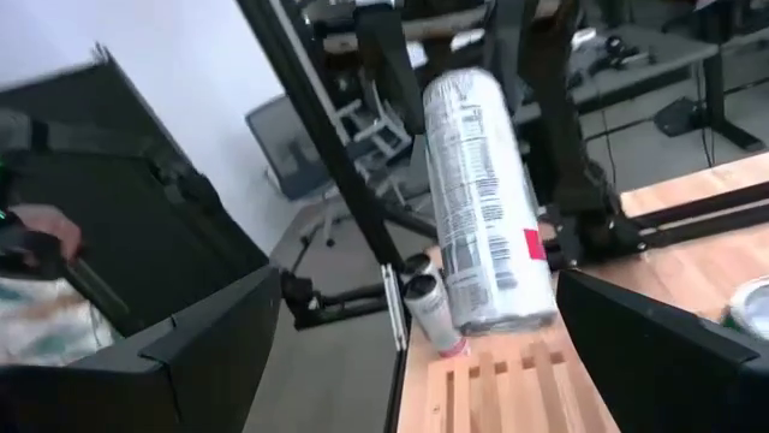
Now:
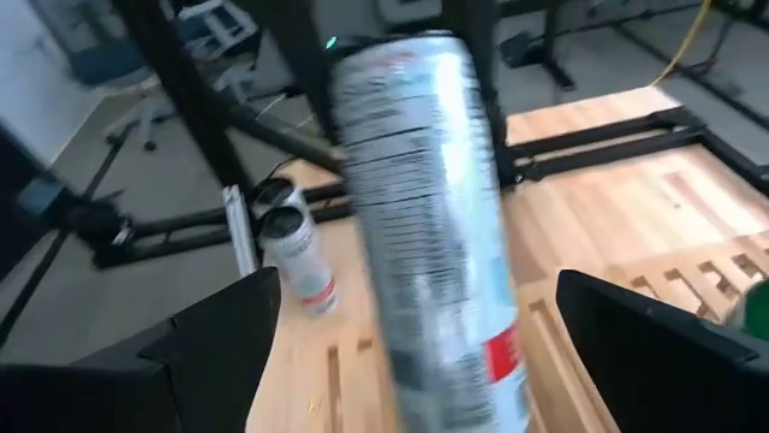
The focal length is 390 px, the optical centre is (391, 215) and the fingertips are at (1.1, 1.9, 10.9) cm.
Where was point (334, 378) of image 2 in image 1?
[450, 395]
